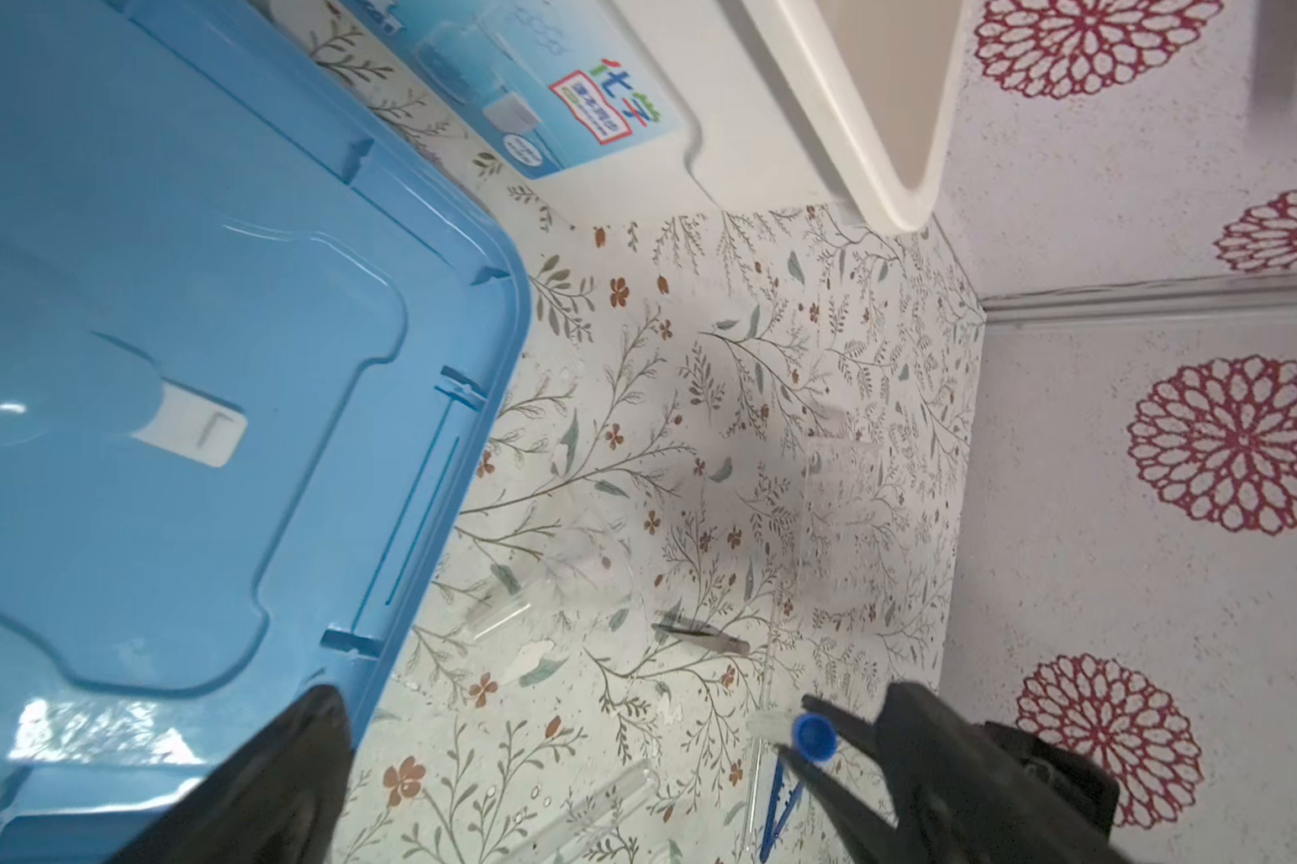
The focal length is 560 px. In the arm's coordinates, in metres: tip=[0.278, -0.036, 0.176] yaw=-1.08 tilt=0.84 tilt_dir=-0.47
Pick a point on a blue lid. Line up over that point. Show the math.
Blue lid: at (196, 312)
Going straight down, the gripper lands at: (318, 526)
Error right in the picture ~ -0.037 m
Error up in the picture ~ 0.074 m
Picture right, in the arm's axes = (cos(yaw), sin(yaw)) = (cos(-1.08), sin(-1.08)) = (0.471, -0.882)
Picture up, in the arm's axes = (-sin(yaw), cos(yaw)) = (0.882, 0.471)
Move = error right * picture right + error up * picture up = -0.037 * (0.471, -0.882) + 0.074 * (0.882, 0.471) = (0.048, 0.067) m
Goal = tip + move = (0.278, -0.036) + (0.048, 0.067) = (0.326, 0.031) m
Length of the move = sqrt(0.048**2 + 0.067**2) = 0.082 m
Lined up already (within 0.02 m)? 0.082 >= 0.02, so no
